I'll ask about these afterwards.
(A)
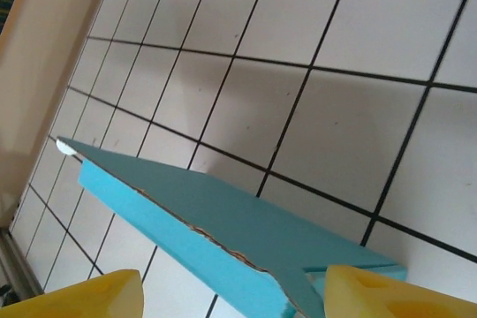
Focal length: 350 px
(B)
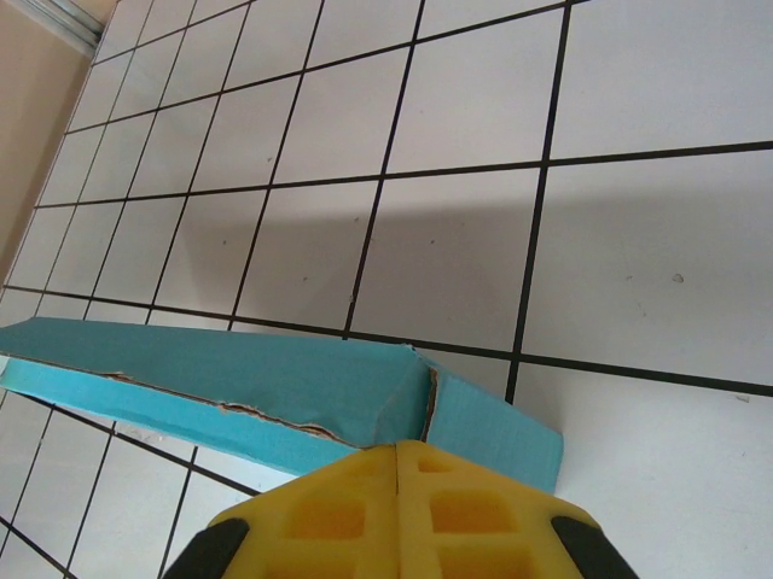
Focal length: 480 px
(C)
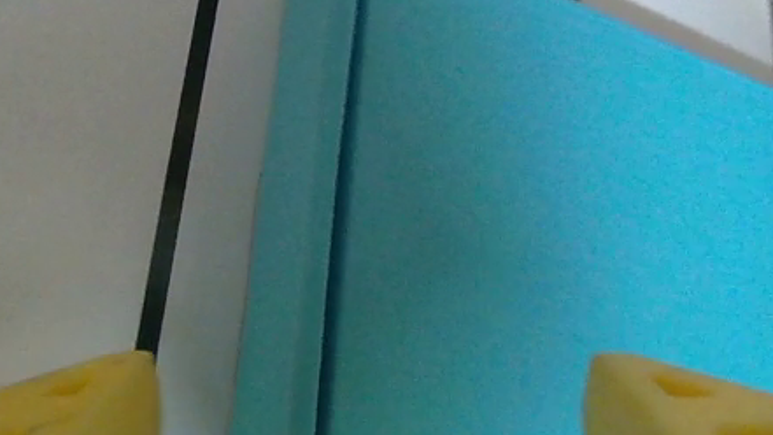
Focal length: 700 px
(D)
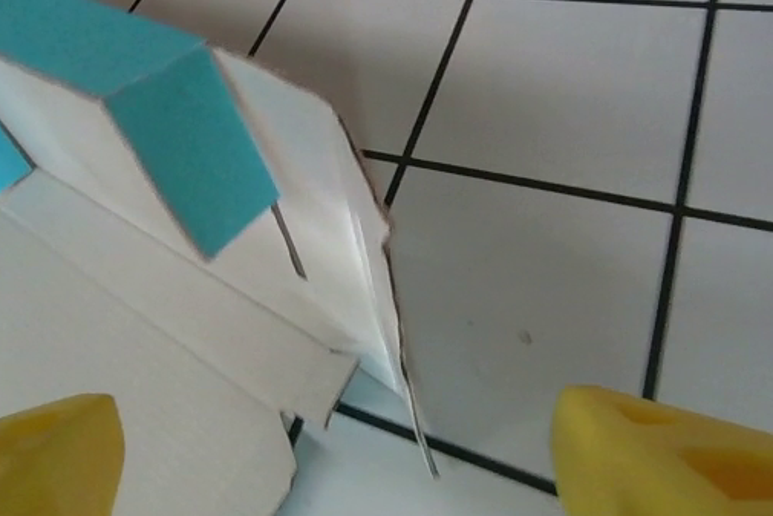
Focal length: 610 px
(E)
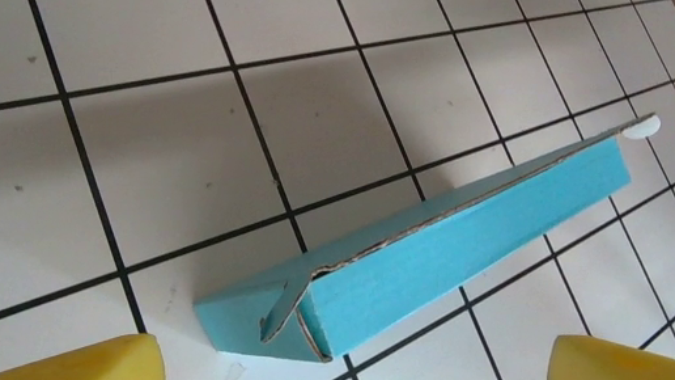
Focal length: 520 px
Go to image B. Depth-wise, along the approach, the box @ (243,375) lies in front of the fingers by 3.3 centimeters.
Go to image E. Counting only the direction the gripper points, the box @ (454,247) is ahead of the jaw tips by 9.6 centimeters.
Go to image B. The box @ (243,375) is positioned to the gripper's left.
